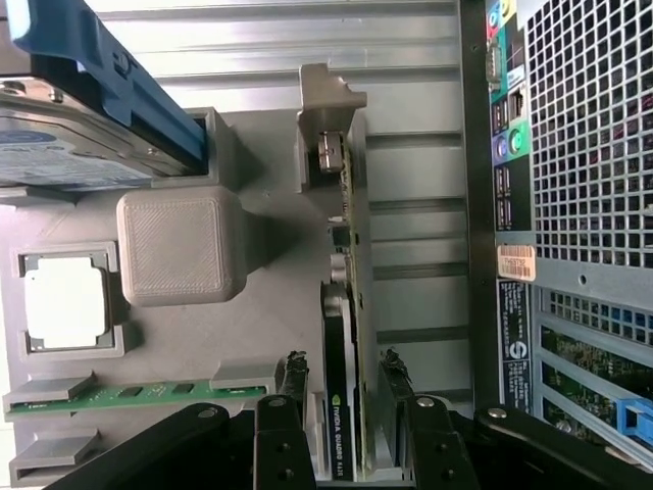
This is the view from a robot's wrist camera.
Weighing the case located at (583, 154) against the grey tray located at (277, 296) for camera distance, the nearer is the case.
Weighing the green stick located at (132, 393) against the drive located at (71, 143) for camera distance, the nearer is the drive.
Weighing pixel (476, 262) against the gpu located at (341, 337) for camera distance, the nearer is the gpu located at (341, 337).
